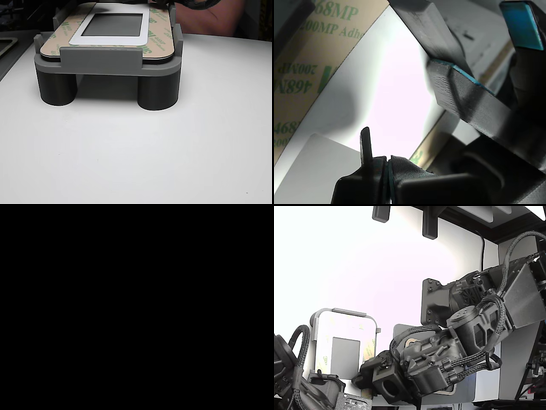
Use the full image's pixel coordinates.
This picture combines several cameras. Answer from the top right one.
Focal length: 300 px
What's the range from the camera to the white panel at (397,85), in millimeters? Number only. 148
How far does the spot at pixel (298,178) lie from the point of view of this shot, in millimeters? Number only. 128
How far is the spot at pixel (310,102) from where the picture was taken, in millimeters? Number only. 111
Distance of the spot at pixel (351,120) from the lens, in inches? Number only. 5.4
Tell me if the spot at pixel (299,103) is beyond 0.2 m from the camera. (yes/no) No.
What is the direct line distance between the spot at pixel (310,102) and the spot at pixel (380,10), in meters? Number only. 0.047
